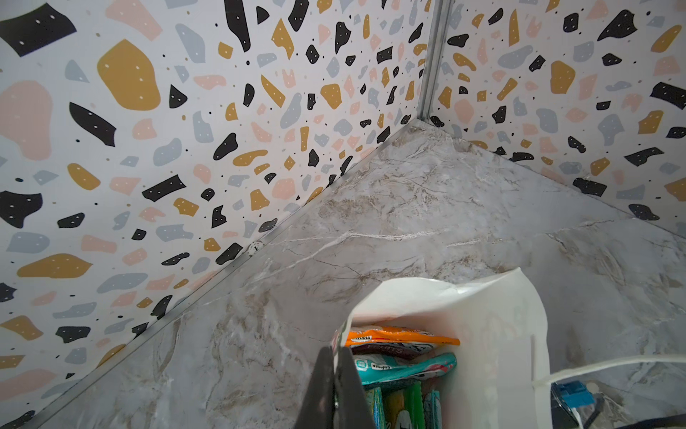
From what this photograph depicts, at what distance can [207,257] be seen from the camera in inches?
19.12

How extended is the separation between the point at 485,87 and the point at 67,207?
2.688ft

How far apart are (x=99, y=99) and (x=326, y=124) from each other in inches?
14.02

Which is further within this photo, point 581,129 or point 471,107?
point 471,107

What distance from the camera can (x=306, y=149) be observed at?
0.516 metres

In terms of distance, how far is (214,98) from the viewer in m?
0.346

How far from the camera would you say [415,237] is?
493mm

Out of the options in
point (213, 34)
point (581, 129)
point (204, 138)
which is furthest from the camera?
point (581, 129)

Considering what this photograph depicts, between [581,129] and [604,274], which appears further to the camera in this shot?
[581,129]

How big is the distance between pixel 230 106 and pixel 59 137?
193mm

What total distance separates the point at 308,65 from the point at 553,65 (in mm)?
497

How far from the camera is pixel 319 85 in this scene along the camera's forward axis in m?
0.456

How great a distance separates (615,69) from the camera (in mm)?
435

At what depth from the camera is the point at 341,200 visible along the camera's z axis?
0.573 meters

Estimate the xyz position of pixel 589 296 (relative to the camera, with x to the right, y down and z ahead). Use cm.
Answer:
(42.5, 10.8, 40.4)

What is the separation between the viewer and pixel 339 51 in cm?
44.7

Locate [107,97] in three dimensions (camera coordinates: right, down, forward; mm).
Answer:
(-261, -138, 271)

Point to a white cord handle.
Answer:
(600, 366)
